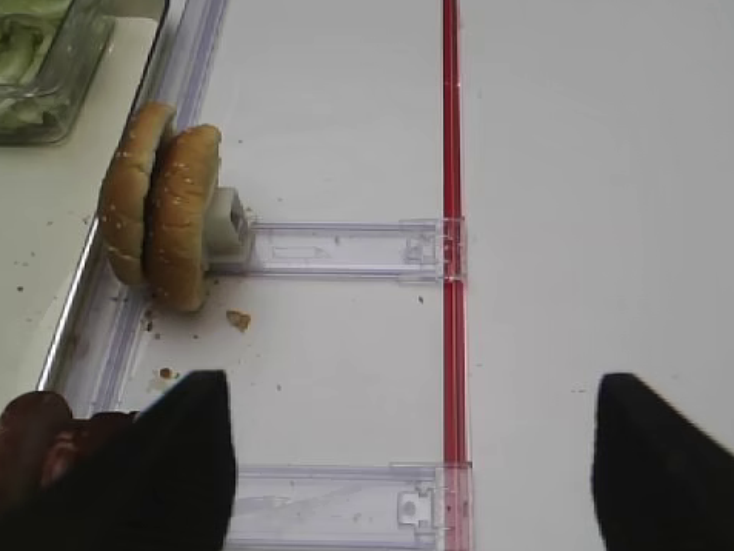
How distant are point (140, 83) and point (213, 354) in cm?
18.2

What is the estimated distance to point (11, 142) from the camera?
1.491 feet

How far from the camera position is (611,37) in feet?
1.612

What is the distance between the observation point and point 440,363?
36.9 centimetres

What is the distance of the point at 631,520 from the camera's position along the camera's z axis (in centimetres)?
10.3

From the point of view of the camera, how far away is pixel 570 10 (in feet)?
1.667

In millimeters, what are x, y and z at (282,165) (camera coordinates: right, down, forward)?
(-50, -65, 443)

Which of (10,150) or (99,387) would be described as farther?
(10,150)

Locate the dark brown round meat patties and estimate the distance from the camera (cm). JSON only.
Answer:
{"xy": [26, 450], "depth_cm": 28.7}

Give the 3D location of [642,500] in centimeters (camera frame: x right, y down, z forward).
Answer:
(3.6, 2.9, 9.9)

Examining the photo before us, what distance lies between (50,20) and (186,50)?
8.4cm

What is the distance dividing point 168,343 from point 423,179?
16.5 centimetres

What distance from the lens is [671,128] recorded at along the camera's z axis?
44.4 cm

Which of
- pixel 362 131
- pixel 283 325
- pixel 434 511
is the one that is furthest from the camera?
pixel 362 131

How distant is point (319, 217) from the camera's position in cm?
42.0

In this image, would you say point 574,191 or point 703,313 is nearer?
point 703,313

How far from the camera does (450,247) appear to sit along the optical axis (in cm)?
40.5

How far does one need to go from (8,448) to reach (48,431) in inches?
0.75
